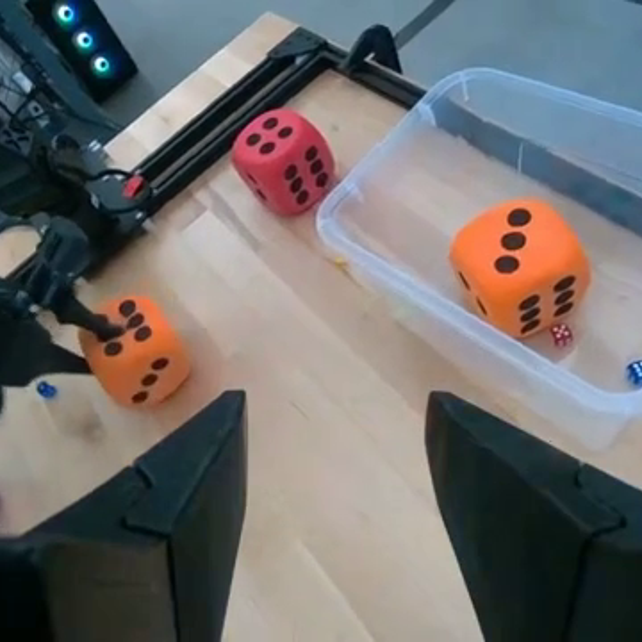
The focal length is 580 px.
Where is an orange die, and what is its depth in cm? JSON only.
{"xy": [139, 364], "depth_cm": 51.9}
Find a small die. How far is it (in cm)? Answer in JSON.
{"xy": [564, 336], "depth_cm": 47.1}
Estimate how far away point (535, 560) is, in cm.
6.9
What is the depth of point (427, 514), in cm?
44.4
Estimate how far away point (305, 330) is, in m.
0.56
